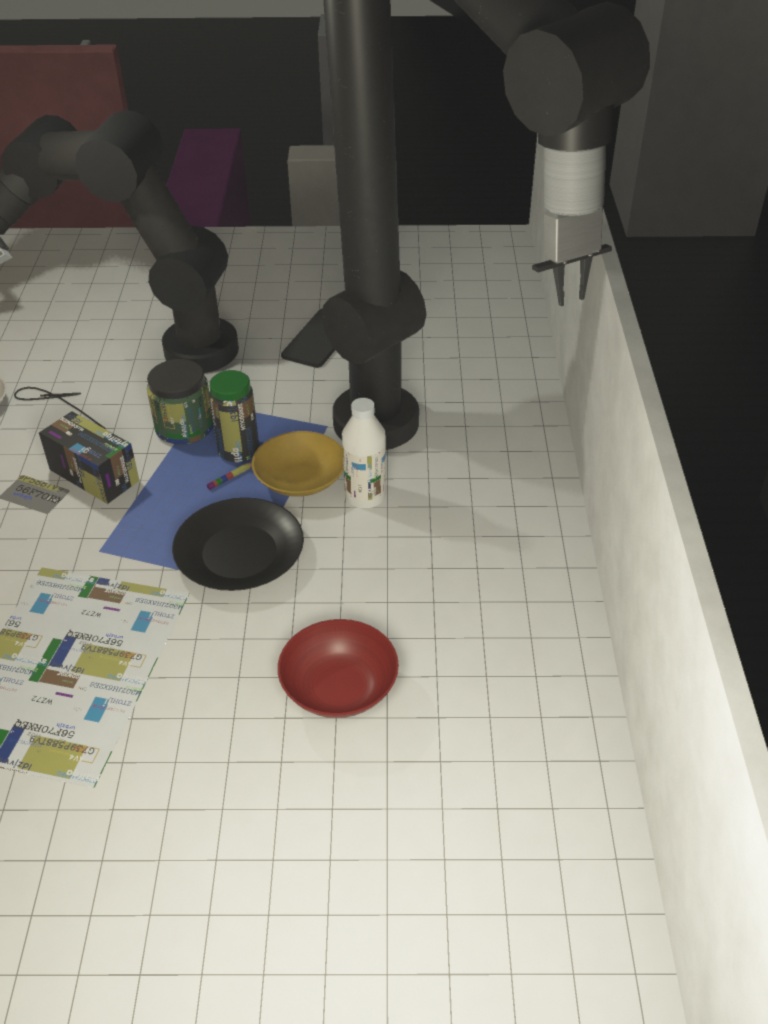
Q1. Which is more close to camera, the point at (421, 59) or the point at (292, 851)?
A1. The point at (292, 851)

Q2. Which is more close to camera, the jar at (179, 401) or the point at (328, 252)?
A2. The jar at (179, 401)

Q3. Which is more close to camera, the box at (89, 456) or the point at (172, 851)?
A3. The point at (172, 851)

